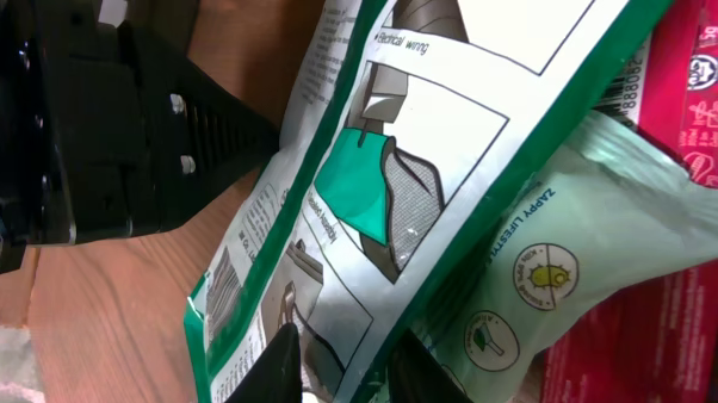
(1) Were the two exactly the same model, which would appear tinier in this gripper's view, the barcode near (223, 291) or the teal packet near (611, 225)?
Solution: the barcode
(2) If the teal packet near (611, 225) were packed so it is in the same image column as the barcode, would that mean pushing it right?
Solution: no
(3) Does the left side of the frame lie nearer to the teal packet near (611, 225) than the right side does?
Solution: no
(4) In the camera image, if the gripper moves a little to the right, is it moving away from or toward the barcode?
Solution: away from
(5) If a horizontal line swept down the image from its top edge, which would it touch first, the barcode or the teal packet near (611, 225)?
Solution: the teal packet
